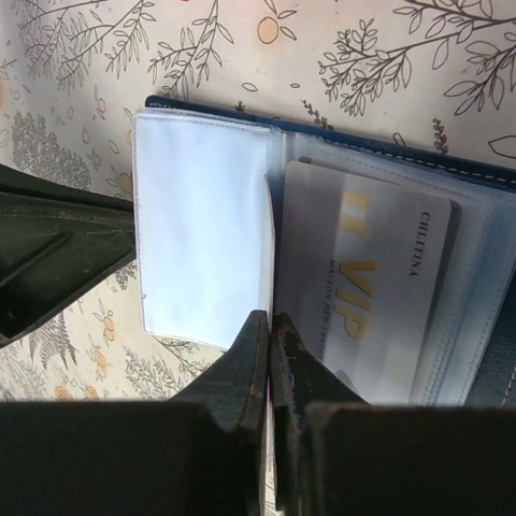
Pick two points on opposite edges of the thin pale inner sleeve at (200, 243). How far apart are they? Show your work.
Actual span ≈ 9.2 cm
Opposite edges: (194, 341), (209, 115)
Apparent span = √((209 - 194)² + (341 - 115)²) = 226 px
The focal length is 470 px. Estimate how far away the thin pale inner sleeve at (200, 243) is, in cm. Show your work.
Distance from the camera = focal length · actual span / apparent span = 470 · 9.2 / 226 = 19.1 cm
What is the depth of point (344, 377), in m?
0.160
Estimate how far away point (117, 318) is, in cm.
27.0
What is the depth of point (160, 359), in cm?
25.2
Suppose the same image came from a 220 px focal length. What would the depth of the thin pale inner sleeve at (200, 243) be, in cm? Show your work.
Distance from the camera = focal length · actual span / apparent span = 220 · 9.2 / 226 = 9.0 cm
